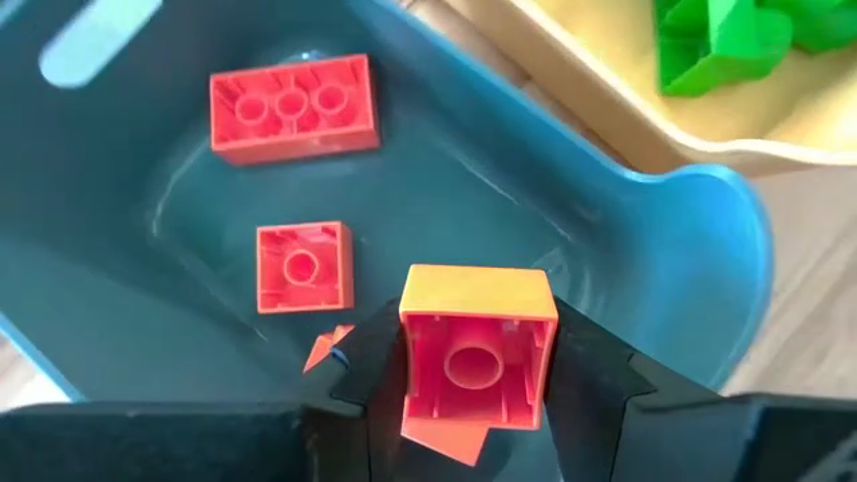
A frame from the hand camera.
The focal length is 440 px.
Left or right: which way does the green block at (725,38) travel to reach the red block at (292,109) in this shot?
left
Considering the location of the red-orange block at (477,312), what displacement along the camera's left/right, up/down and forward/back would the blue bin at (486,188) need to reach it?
0.6 inches left, 1.5 inches down, 3.9 inches back
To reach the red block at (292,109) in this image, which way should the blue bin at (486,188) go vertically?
up
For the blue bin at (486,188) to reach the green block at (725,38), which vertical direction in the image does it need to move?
up
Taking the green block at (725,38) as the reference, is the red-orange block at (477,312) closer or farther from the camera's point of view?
closer
